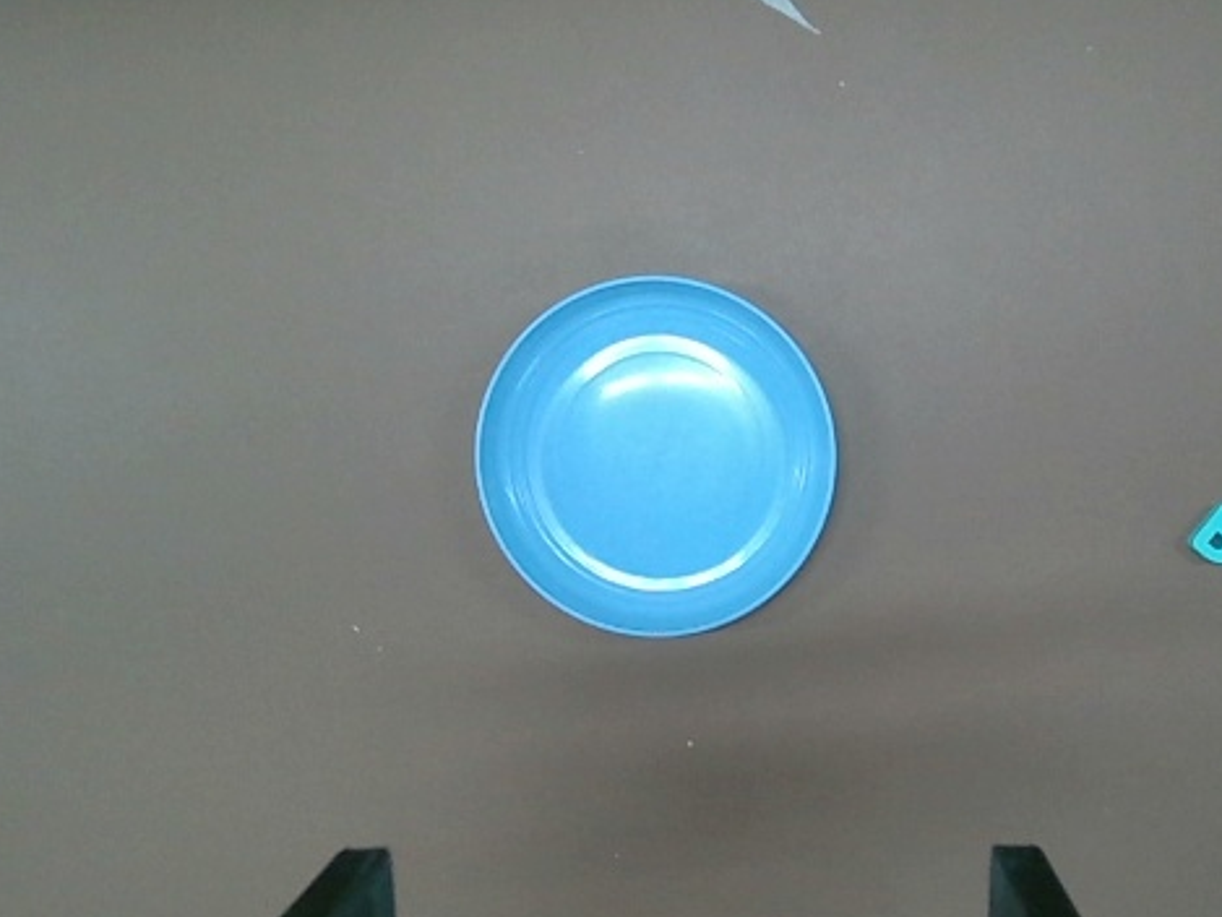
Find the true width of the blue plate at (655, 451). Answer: 198 mm
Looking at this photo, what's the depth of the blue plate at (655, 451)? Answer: 569 mm
